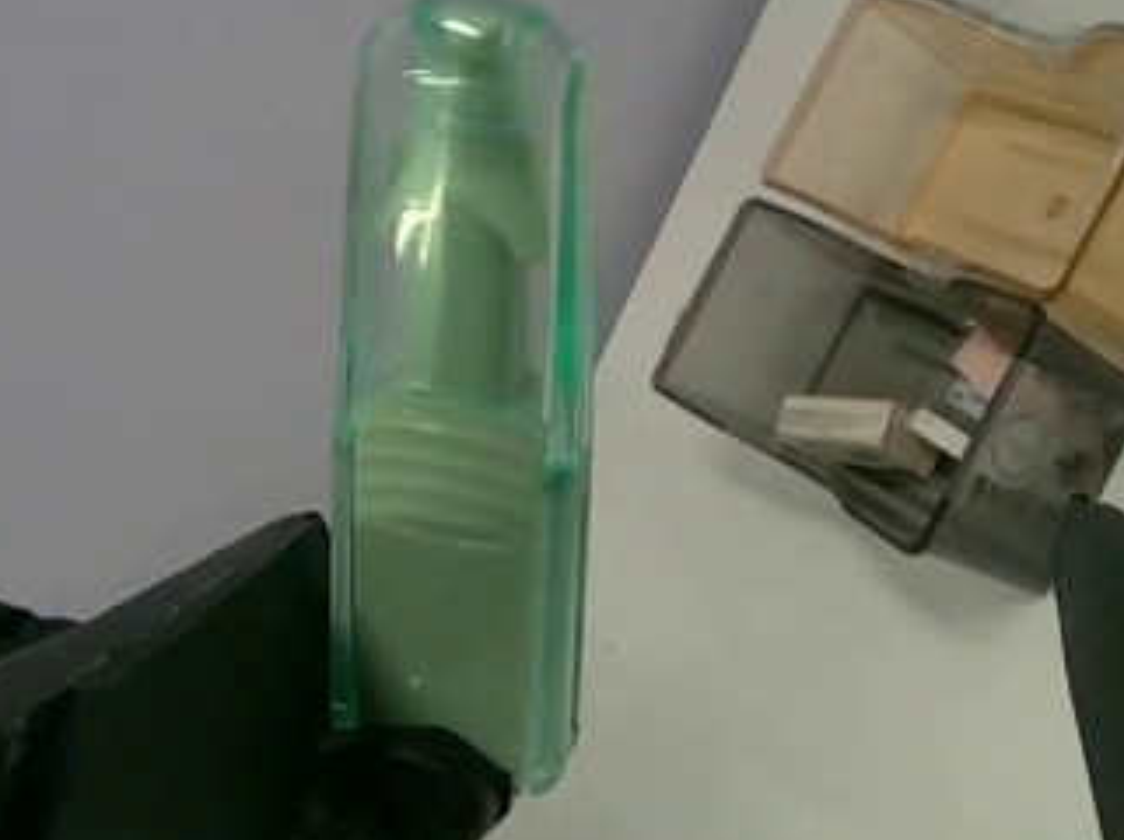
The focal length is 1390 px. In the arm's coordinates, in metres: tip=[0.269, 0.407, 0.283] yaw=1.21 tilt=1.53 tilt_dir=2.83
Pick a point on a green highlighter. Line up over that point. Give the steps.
Green highlighter: at (463, 393)
Spot straight below the gripper: (697, 542)
Offset right in the picture ≈ 0.003 m
Offset up in the picture ≈ 0.002 m
Picture right, in the arm's axes = (cos(yaw), sin(yaw)) = (cos(1.21), sin(1.21)) = (0.353, 0.936)
Picture up, in the arm's axes = (-sin(yaw), cos(yaw)) = (-0.936, 0.353)
Move = offset right * picture right + offset up * picture up = 0.003 * (0.353, 0.936) + 0.002 * (-0.936, 0.353) = (-0.001, 0.004) m
New position = tip + move = (0.269, 0.407) + (-0.001, 0.004) = (0.268, 0.411) m
Length of the move = sqrt((-0.001)^2 + 0.004^2) = 0.004 m
Already lined up (within 0.02 m)? 0.004 < 0.02, so yes
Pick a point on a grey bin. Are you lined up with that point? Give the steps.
Grey bin: at (898, 411)
Spot straight below the gripper: (697, 542)
Offset right in the picture ≈ -0.142 m, ignoring height (the point only appears right of the landing spot because of the viewpoint)
Offset up in the picture ≈ 0.188 m
Picture right, in the arm's axes = (cos(yaw), sin(yaw)) = (cos(1.21), sin(1.21)) = (0.353, 0.936)
Picture up, in the arm's axes = (-sin(yaw), cos(yaw)) = (-0.936, 0.353)
Move = offset right * picture right + offset up * picture up = -0.142 * (0.353, 0.936) + 0.188 * (-0.936, 0.353) = (-0.226, -0.067) m
New position = tip + move = (0.269, 0.407) + (-0.226, -0.067) = (0.043, 0.340) m
Length of the move = sqrt((-0.226)^2 + (-0.067)^2) = 0.236 m
Lined up (within 0.02 m)? 0.236 >= 0.02, so no
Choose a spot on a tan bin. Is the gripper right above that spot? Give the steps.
Tan bin: at (1020, 180)
Spot straight below the gripper: (697, 542)
Offset right in the picture ≈ -0.095 m, ignoring height (the point only appears right of the landing spot because of the viewpoint)
Offset up in the picture ≈ 0.277 m
Picture right, in the arm's axes = (cos(yaw), sin(yaw)) = (cos(1.21), sin(1.21)) = (0.353, 0.936)
Picture up, in the arm's axes = (-sin(yaw), cos(yaw)) = (-0.936, 0.353)
Move = offset right * picture right + offset up * picture up = -0.095 * (0.353, 0.936) + 0.277 * (-0.936, 0.353) = (-0.293, 0.009) m
New position = tip + move = (0.269, 0.407) + (-0.293, 0.009) = (-0.024, 0.416) m
Length of the move = sqrt((-0.293)^2 + 0.009^2) = 0.293 m
Lined up (within 0.02 m)? 0.293 >= 0.02, so no
